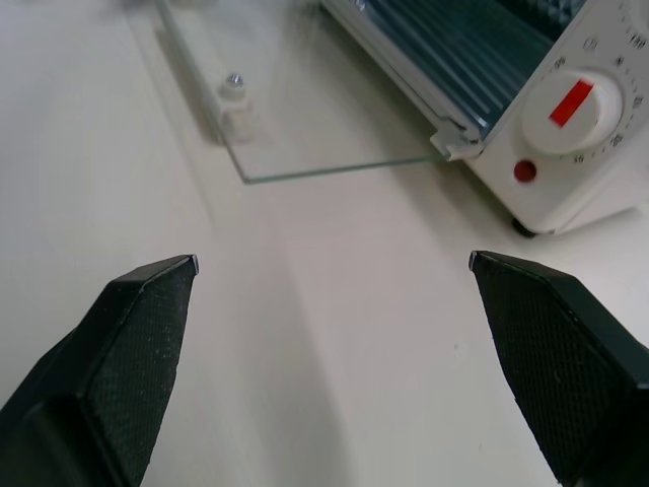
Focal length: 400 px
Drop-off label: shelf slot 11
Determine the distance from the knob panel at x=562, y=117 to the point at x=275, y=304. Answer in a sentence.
That's roughly 15.9cm.

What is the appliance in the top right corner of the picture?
It looks like a small white toaster oven with its glass door open.

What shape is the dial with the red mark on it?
Round

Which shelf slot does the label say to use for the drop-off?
The label says to use shelf slot 11.

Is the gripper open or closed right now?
Open

